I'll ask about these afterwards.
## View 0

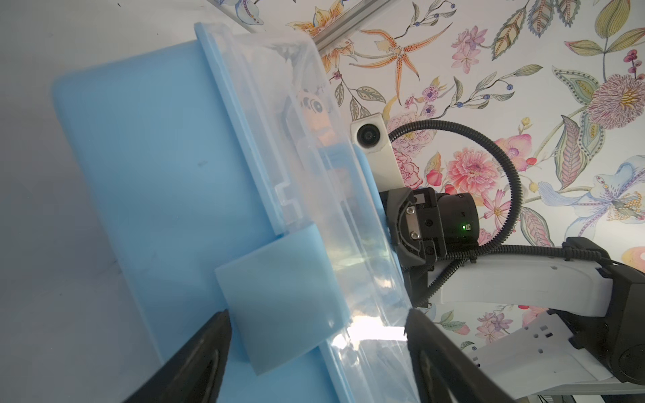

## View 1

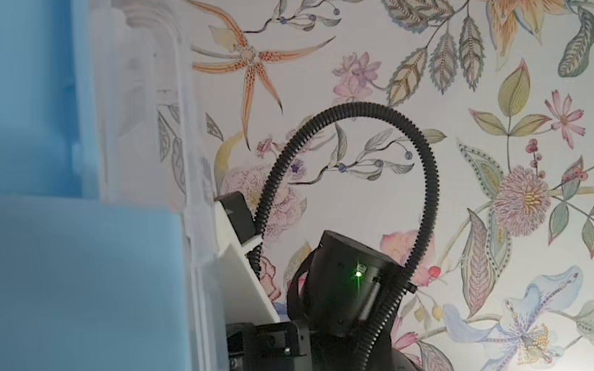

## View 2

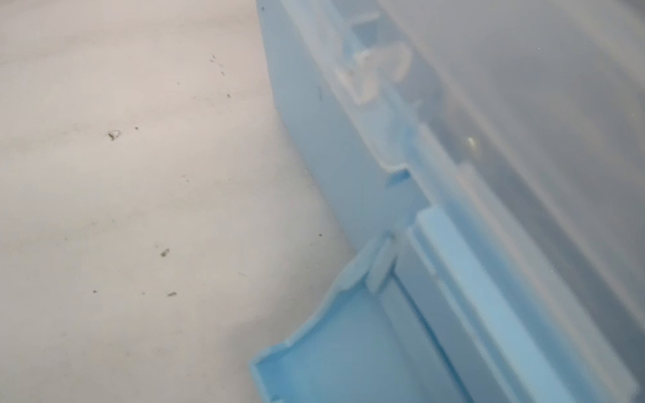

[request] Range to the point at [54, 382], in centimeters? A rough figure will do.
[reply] 12
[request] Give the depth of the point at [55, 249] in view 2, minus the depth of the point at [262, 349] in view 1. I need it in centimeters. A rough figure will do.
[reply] -14
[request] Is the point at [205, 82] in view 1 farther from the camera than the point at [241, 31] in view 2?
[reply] yes
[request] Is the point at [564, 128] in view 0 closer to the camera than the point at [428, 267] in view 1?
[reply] yes
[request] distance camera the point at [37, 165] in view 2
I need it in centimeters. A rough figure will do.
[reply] 16
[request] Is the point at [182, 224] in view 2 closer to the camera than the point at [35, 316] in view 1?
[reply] no
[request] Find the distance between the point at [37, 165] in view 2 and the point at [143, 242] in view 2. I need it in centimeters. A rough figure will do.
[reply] 5
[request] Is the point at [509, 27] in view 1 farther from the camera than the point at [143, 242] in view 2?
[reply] yes
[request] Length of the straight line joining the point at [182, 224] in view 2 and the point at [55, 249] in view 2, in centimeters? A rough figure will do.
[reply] 4
